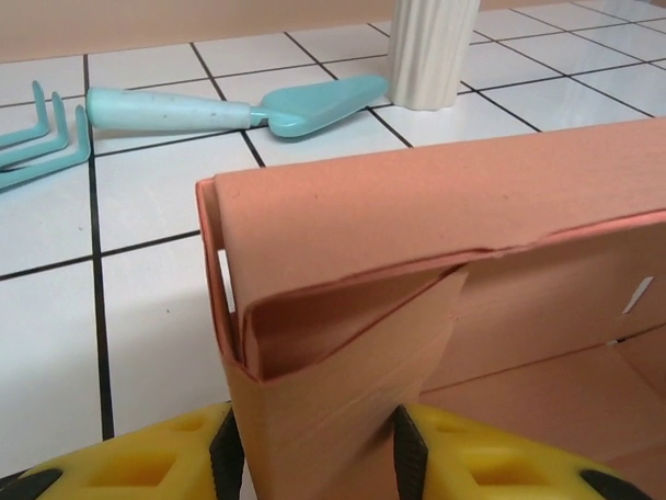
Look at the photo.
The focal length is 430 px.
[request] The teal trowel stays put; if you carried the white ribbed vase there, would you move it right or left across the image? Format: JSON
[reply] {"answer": "left"}
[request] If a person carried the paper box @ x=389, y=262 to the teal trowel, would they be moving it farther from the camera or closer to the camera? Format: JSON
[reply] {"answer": "farther"}
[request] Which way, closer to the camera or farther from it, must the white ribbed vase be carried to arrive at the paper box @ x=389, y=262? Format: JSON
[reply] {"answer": "closer"}
